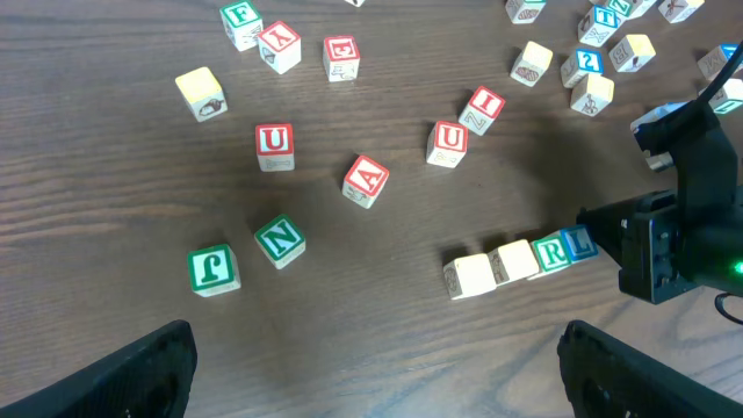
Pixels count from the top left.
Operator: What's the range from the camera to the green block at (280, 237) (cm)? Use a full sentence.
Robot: Relative to the camera, the green block at (280, 237) sits at a depth of 28.9 cm.
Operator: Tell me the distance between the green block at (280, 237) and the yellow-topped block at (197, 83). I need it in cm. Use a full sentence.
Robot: The distance separating the green block at (280, 237) and the yellow-topped block at (197, 83) is roughly 15.7 cm.
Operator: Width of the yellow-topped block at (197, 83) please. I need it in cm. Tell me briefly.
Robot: Width-wise, the yellow-topped block at (197, 83) comes in at 3.0 cm.
